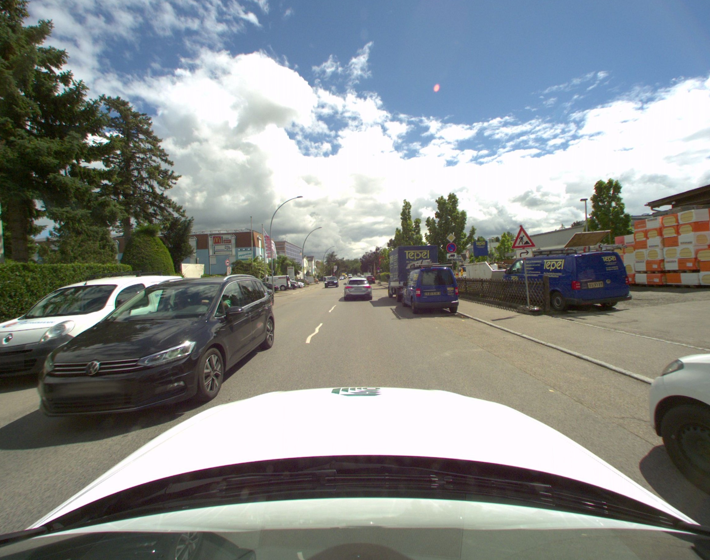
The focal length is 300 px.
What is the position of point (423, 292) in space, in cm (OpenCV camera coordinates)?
(254, 47, 1111)

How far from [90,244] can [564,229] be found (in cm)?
7492

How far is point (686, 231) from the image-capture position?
12.6 meters

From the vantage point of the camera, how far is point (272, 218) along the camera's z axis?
31.1 m

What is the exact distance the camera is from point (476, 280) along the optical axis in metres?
15.4

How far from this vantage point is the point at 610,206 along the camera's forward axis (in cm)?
2995

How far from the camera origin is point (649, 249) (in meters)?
14.1

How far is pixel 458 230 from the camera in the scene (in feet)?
95.7

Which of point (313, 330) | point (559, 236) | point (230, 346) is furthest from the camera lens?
point (559, 236)

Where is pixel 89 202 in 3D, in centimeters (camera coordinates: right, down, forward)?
(-1028, -297, 1136)

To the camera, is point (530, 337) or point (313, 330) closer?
point (530, 337)

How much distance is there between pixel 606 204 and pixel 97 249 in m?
54.5

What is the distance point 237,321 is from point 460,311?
8.96 m

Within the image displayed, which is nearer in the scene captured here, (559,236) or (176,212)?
(176,212)

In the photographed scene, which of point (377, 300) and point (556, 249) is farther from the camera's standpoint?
point (377, 300)

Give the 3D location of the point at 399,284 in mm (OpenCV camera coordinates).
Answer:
(2356, 243, 15984)

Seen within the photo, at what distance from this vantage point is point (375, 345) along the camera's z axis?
21.8 ft

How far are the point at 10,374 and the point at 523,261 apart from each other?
14.8m

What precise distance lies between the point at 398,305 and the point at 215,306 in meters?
10.8

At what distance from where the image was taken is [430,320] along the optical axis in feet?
32.7

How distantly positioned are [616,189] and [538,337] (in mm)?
33248

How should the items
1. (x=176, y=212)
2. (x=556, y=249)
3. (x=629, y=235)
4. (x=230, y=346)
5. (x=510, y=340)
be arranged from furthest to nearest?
(x=176, y=212), (x=629, y=235), (x=556, y=249), (x=510, y=340), (x=230, y=346)

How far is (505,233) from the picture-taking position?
4857cm
